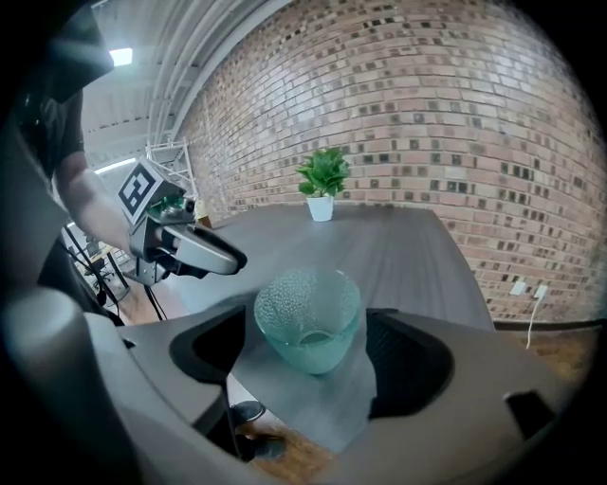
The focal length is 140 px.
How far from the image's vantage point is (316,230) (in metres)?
0.482

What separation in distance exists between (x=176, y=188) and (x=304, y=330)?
0.268m

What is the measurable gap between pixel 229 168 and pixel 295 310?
1.535m

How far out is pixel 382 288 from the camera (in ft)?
0.693

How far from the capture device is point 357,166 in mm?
658

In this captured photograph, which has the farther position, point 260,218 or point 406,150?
point 260,218

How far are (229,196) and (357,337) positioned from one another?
1.659 metres

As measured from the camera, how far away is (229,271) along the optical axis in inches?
6.61

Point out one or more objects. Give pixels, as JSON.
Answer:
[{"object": "cup", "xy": [308, 321]}]

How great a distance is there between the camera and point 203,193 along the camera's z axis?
1842mm

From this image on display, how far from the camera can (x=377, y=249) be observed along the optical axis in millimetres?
320

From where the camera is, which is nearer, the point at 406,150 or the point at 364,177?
the point at 406,150

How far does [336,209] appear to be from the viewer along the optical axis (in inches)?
27.87

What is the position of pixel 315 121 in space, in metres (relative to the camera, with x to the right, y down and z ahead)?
(0.062, -0.648, 0.658)

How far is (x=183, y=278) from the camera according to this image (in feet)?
1.028

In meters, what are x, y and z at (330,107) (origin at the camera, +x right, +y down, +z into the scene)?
(0.137, -0.684, 0.581)

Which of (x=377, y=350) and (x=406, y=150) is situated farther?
(x=406, y=150)

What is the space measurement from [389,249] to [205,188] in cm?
227.1
